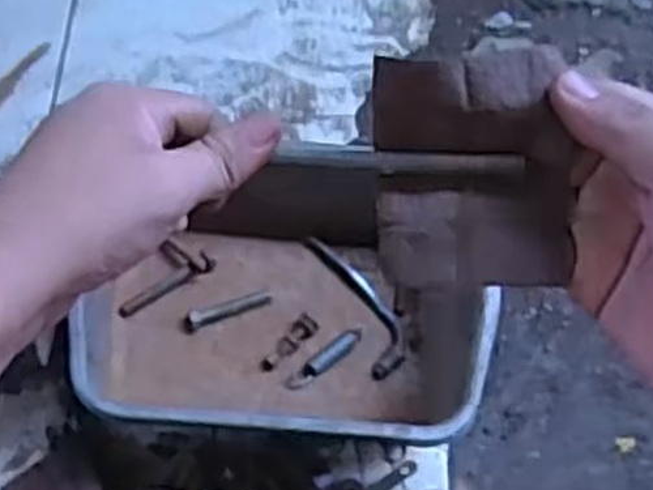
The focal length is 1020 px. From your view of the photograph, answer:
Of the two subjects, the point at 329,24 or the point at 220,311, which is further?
the point at 329,24

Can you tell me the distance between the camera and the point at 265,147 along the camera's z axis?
0.407m

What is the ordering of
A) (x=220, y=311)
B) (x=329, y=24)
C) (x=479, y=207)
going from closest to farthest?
(x=479, y=207) < (x=220, y=311) < (x=329, y=24)

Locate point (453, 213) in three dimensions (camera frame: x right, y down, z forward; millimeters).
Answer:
(50, -13, 412)

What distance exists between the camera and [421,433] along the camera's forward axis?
80.7 centimetres

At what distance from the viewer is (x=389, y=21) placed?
1.087 m

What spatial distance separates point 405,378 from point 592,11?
1.501 feet

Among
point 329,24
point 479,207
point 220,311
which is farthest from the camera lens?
point 329,24

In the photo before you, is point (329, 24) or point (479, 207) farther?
point (329, 24)

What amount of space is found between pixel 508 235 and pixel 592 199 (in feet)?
0.116

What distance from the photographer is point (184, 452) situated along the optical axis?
0.858 metres

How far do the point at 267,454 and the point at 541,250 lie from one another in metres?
0.495

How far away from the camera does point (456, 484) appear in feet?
2.943

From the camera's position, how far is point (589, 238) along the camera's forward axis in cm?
41.5

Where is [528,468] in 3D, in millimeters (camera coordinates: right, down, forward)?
(173, 193, 920)

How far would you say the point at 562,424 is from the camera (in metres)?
0.937

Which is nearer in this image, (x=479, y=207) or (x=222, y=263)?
(x=479, y=207)

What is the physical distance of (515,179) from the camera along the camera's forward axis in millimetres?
414

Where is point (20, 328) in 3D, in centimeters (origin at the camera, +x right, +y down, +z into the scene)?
(-11.1, 3.0, 36.2)

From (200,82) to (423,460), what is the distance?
16.98 inches

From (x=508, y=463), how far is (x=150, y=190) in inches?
24.31

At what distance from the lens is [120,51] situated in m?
1.045

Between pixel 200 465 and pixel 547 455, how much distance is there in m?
0.307
